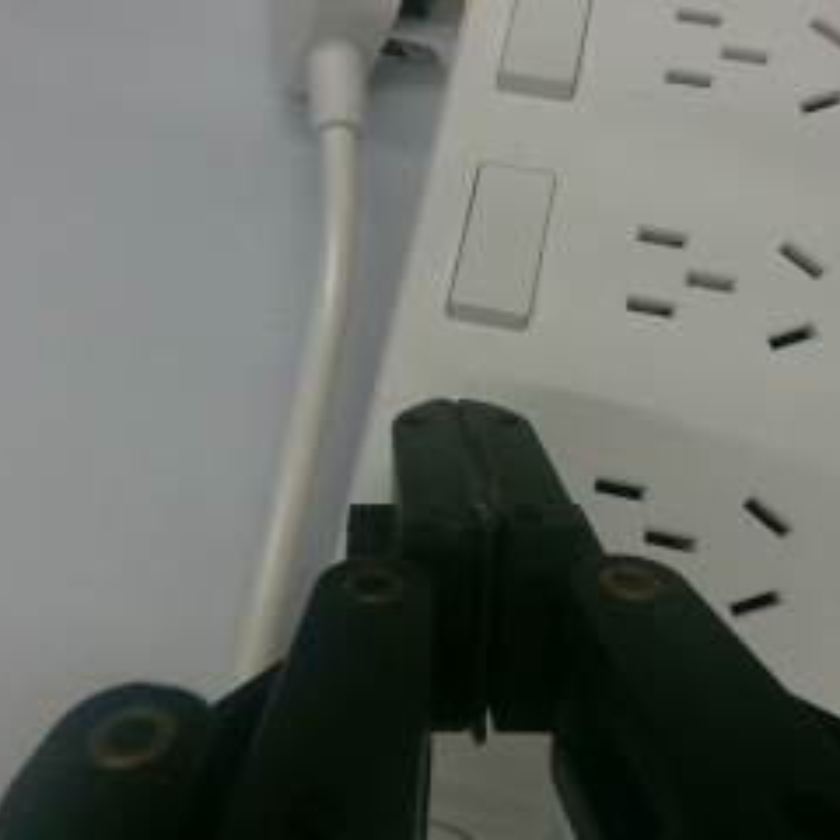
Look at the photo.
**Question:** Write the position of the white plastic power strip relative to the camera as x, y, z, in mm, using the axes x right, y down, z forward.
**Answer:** 46, -21, 127

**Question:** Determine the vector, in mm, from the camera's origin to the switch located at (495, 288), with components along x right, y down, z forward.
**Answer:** 18, -22, 128

